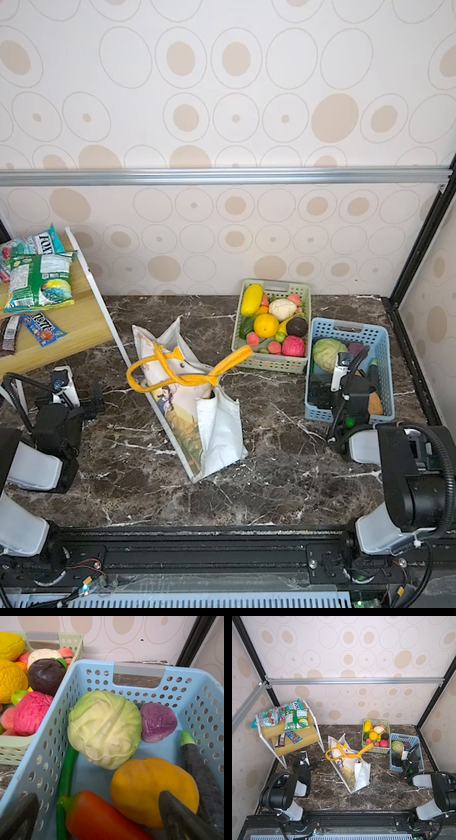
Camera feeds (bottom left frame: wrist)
the yellow fruit @ [148, 786] offset from gripper (L/R) - 47 mm right
Image vertical correction to aim the gripper at the pale cabbage @ [104, 728] - up
fingertip move to the blue basket @ [44, 752] - 52 mm left, 12 mm up, 38 mm forward
the red-orange pepper @ [100, 816] vertical offset from gripper line, end-effector frame - 32 mm down
